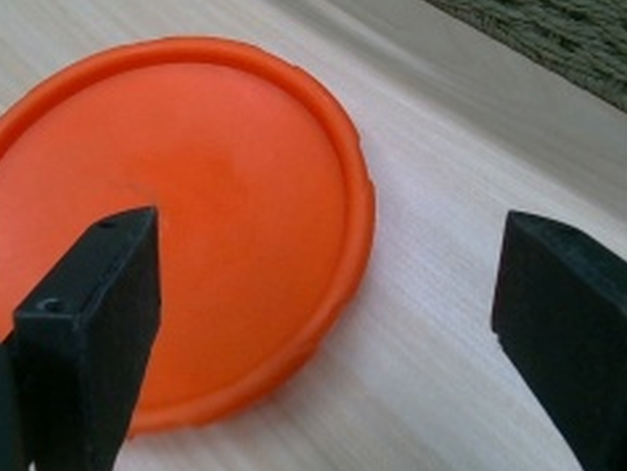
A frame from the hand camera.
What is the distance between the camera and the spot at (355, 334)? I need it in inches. 7.5 inches
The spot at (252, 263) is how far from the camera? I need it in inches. 7.6 inches
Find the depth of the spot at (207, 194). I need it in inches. 8.1 inches
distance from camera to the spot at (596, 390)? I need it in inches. 3.1 inches
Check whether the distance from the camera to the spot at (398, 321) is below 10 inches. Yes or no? Yes
